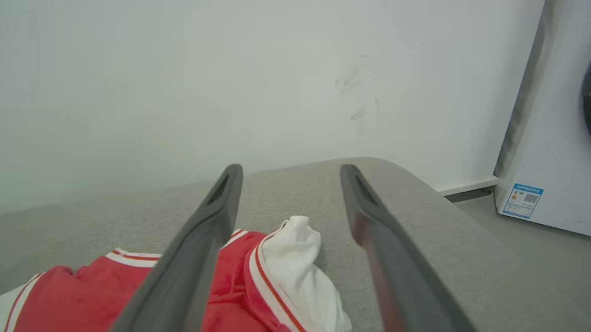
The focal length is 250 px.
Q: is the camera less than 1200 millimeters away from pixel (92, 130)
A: yes
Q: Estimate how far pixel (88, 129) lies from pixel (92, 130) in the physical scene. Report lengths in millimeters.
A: I'd say 8 millimeters.
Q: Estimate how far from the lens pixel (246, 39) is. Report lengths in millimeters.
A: Maybe 510 millimeters.
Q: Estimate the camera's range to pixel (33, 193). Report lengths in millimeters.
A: It's roughly 547 millimeters from the lens.
